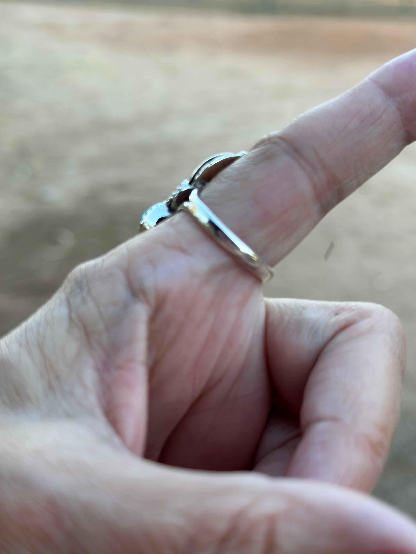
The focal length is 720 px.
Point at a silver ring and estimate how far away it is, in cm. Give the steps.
Pixel: (226, 237)
Edges: (189, 200), (269, 279)
Span in pixels = √((269 - 189)² + (279 - 200)²) = 112 px
Actual span ≈ 1.8 cm
Distance = focal length × actual span / span in pixels = 720 × 1.8 / 112 = 11.6 cm
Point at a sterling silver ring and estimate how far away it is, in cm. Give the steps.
Pixel: (205, 214)
Edges: (180, 185), (268, 280)
Span in pixels = √((268 - 180)² + (280 - 185)²) = 129 px
Actual span ≈ 2.1 cm
Distance = focal length × actual span / span in pixels = 720 × 2.1 / 129 = 11.7 cm
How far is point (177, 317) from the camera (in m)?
0.113
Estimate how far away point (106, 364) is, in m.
0.103
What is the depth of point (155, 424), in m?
0.118
